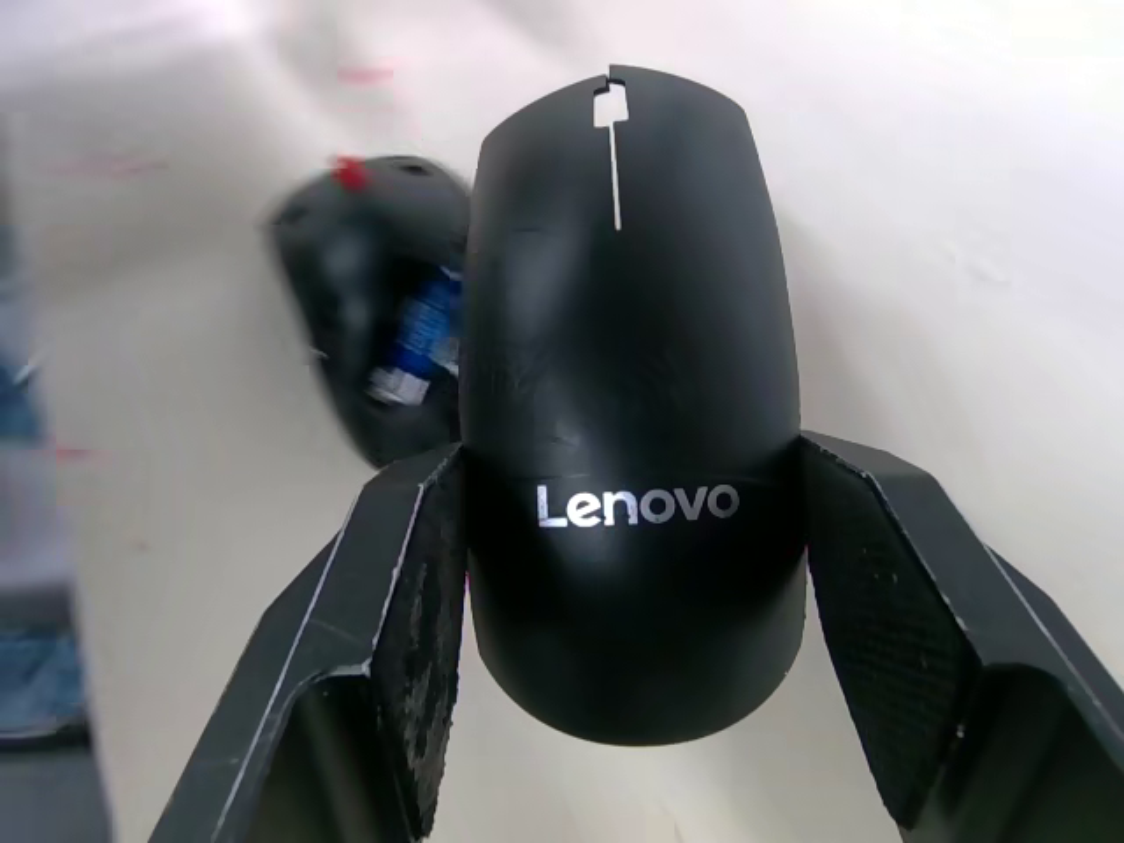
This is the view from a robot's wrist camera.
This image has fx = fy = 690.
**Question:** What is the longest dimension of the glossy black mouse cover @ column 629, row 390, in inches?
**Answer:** That's around 4.0 in.

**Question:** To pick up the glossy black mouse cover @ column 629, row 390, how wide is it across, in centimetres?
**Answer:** 4.8 cm, roughly.

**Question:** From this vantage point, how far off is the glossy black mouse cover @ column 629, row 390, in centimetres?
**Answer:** About 8.9 cm from the camera.

